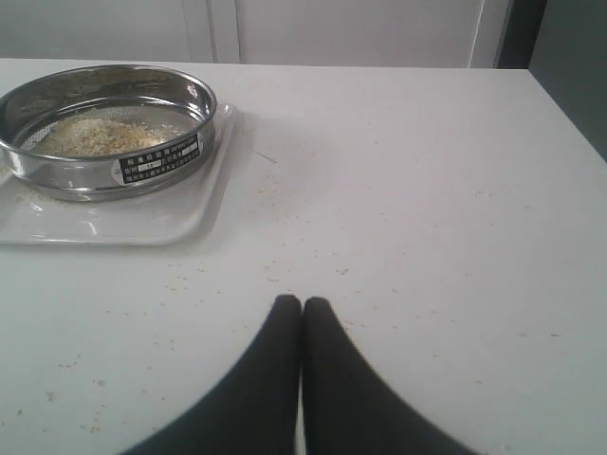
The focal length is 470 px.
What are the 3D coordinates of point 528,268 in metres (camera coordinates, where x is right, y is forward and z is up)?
(0.171, 0.356, -0.047)

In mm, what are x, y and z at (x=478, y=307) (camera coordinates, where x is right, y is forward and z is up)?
(122, 326, -70)

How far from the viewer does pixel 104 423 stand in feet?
0.869

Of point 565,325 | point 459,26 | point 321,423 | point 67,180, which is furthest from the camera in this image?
point 459,26

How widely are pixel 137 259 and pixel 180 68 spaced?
409 mm

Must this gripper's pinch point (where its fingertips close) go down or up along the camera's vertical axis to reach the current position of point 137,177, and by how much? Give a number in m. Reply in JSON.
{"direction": "up", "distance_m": 0.057}

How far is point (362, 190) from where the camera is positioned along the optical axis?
0.442 m

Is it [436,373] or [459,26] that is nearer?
[436,373]

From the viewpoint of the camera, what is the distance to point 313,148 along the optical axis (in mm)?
506

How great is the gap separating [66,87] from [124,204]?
18.8cm

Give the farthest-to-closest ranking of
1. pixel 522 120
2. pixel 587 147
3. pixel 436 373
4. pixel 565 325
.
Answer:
pixel 522 120
pixel 587 147
pixel 565 325
pixel 436 373

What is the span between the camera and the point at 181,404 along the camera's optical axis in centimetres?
27.3

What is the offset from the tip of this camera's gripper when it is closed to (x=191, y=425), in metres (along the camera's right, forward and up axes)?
(-0.015, -0.055, 0.002)

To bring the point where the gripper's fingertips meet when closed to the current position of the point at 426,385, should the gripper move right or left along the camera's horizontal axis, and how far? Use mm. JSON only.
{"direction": "right", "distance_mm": 74}

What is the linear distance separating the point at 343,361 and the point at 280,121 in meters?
0.492

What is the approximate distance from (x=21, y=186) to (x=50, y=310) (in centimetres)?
17.3

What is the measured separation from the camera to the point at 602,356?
294mm

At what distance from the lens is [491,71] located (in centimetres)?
66.7

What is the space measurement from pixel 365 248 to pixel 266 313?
100mm

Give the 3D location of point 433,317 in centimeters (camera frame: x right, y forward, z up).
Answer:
(9.0, 32.0, -7.5)

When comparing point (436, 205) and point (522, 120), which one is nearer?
point (436, 205)

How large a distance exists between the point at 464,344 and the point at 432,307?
0.034 meters

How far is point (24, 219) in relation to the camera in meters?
0.411

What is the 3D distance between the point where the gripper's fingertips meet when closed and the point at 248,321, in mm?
208

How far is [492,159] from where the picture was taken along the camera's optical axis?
481 mm

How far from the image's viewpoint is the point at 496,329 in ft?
1.022

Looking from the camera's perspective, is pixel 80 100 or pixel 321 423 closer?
pixel 321 423
